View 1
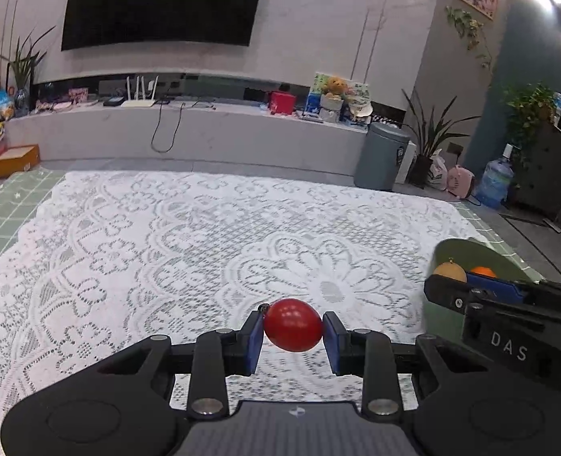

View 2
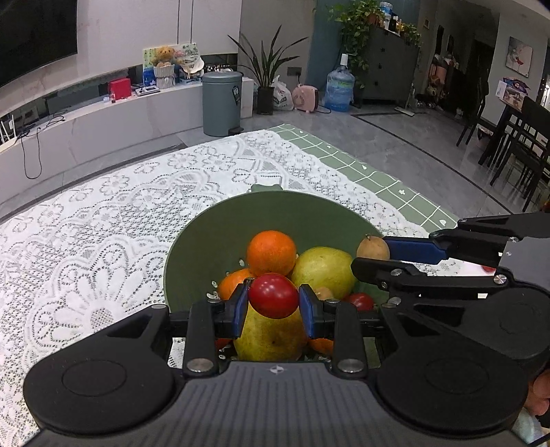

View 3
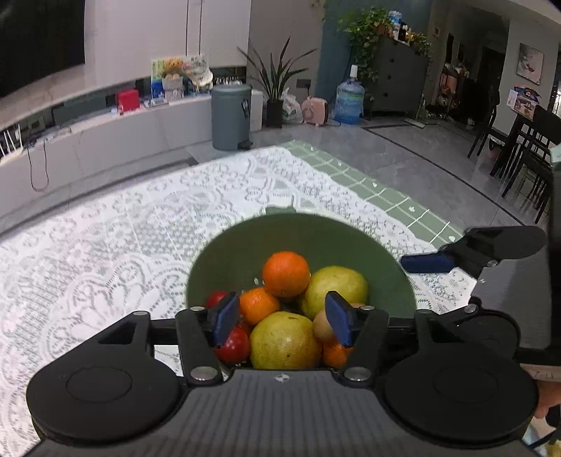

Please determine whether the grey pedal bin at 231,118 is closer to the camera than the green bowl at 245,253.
No.
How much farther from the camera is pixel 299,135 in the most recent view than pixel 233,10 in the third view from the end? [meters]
0.52 m.
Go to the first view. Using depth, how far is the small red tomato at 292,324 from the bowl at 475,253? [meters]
Approximately 0.34 m.
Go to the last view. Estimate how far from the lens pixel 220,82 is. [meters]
Approximately 1.69 m.
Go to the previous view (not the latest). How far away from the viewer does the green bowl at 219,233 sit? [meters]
Approximately 0.25 m.
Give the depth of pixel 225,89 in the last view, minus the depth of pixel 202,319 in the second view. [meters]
1.26 m.
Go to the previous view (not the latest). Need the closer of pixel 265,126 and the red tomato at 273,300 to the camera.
The red tomato at 273,300.
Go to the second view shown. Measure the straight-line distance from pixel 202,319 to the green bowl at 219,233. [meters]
Approximately 0.17 m.
